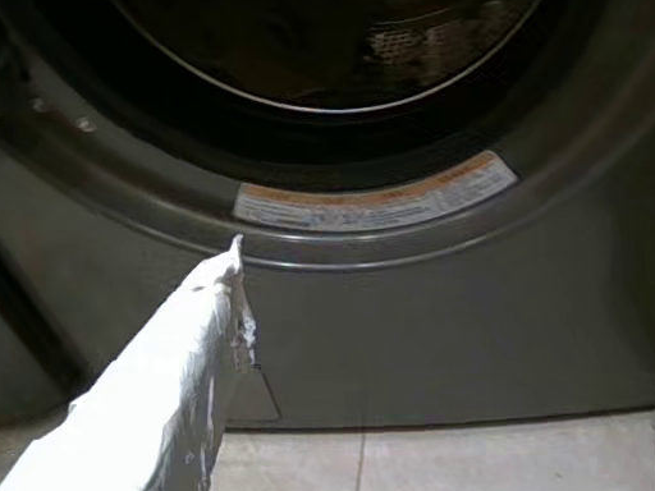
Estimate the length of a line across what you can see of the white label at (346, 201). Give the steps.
Real size: about 24.8 cm
Edge pixels: (237, 217), (519, 178)
Apparent size = sqrt((519 - 237)^2 + (217 - 178)^2) = 285 px
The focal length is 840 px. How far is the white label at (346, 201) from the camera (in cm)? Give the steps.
Depth = focal length * real size / apparent size = 840 * 24.8 / 285 = 73.1 cm
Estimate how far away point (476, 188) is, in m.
0.712
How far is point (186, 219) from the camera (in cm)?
73.0
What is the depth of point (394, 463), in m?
0.960
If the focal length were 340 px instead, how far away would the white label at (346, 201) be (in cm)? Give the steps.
Depth = focal length * real size / apparent size = 340 * 24.8 / 285 = 29.6 cm
